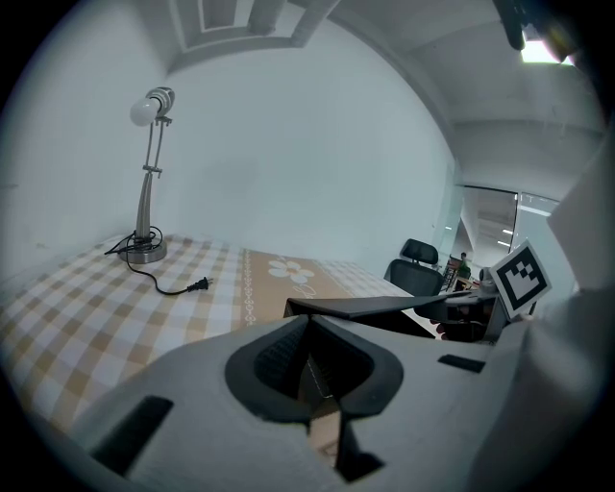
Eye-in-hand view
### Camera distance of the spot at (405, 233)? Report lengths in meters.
1.072 m

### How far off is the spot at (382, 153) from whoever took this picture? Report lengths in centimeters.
76.6 cm

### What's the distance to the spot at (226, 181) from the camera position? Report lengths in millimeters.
496 mm

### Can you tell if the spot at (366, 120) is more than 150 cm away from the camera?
no

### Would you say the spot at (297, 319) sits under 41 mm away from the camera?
no

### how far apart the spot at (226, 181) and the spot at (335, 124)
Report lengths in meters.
0.592 m

